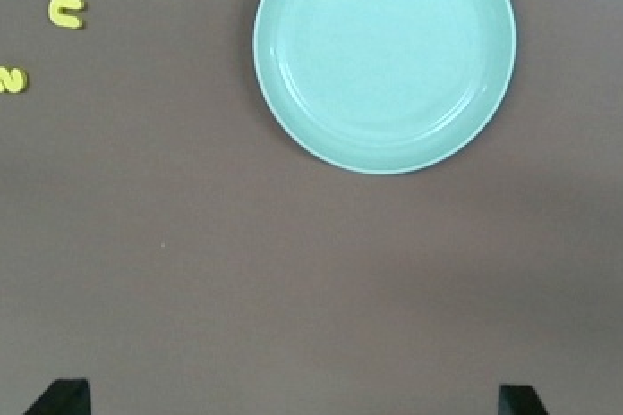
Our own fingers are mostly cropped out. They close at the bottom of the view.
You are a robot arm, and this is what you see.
In this wrist-cam shot, is the blue plate near <384, 24> right of the fingers?
Answer:
yep
Depth estimate for the blue plate near <384, 24>, please. Roughly is fine. Use a full sentence.
Answer:
In this image, the depth of the blue plate near <384, 24> is roughly 54 cm.
Looking at the wrist feed, should the fingers be moved up or down to point at the blue plate near <384, 24>? Use a full sentence.
Answer:
In the wrist camera frame, the gripper points at the blue plate near <384, 24> by going up.
